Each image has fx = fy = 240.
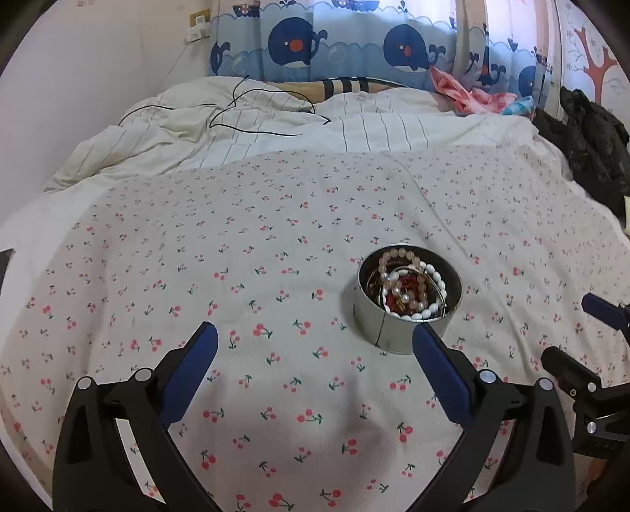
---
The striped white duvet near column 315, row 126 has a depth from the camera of twenty-three inches.
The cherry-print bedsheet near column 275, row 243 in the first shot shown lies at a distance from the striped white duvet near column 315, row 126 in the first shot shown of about seventeen inches.
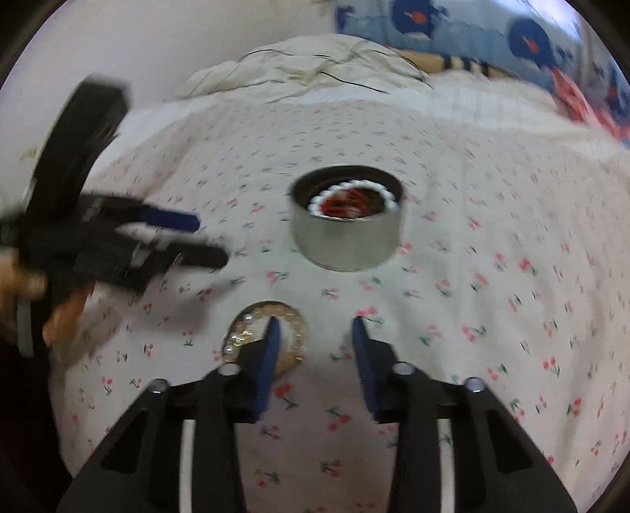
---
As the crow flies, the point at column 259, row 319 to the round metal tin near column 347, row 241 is three inches.
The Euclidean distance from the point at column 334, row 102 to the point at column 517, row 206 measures nineteen inches.
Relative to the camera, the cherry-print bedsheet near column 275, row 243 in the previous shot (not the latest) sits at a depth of twelve inches.
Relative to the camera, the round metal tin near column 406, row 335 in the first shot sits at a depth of seven inches.
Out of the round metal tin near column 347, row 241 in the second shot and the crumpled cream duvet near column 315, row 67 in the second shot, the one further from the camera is the crumpled cream duvet.
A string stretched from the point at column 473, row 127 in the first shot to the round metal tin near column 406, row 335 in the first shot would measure twenty-eight inches.
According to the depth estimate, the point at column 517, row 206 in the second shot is eight inches from the camera.
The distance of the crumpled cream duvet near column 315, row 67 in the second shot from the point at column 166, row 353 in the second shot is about thirty-three inches.
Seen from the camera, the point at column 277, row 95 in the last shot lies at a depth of twenty-four inches.
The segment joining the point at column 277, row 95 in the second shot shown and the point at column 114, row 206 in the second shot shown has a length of twenty-six inches.
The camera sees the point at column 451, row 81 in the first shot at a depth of twenty-six inches.
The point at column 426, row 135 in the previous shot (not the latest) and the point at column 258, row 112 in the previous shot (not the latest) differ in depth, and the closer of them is the point at column 426, row 135 in the previous shot (not the latest).
